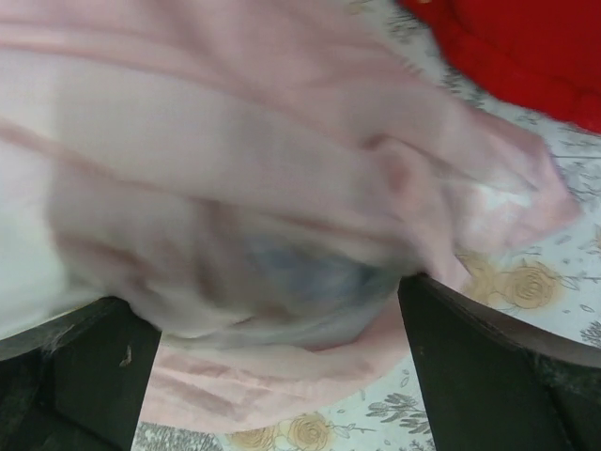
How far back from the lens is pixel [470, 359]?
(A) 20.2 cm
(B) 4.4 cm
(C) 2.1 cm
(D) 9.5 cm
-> D
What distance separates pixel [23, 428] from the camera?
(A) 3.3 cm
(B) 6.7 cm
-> B
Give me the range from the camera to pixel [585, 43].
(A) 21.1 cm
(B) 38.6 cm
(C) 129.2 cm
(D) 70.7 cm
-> A
